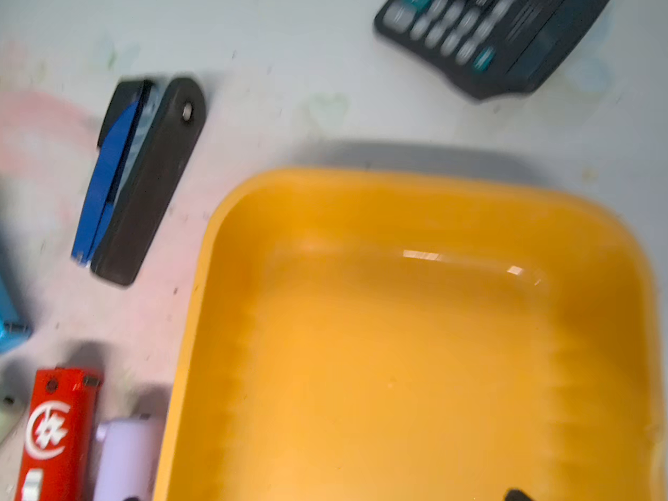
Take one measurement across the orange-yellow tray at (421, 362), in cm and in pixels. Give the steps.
Physical size ≈ 25.5 cm
Edge pixels: (173, 390), (660, 390)
Apparent size = 660 - 173 = 487 px
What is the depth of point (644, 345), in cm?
18.8
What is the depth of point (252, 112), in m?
0.307
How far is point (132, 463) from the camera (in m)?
0.233
